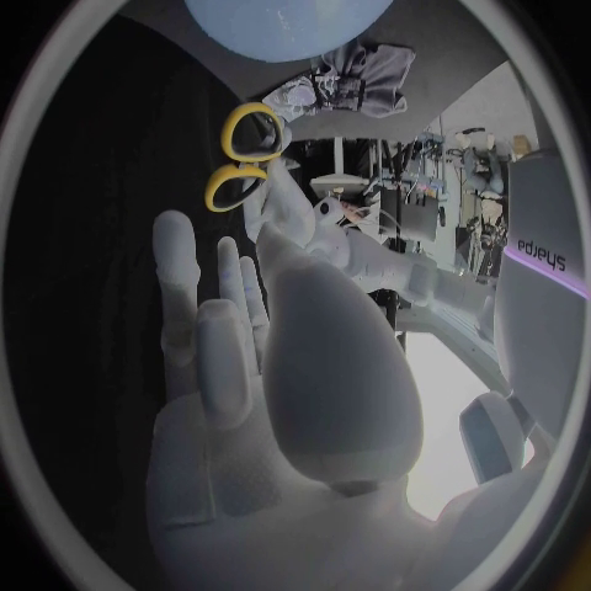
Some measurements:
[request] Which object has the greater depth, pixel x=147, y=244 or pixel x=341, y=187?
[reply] pixel x=341, y=187
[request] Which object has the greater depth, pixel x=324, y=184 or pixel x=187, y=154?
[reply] pixel x=324, y=184
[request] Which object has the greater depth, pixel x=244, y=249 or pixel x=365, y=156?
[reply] pixel x=365, y=156
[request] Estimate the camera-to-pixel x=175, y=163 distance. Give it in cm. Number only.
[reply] 47.2
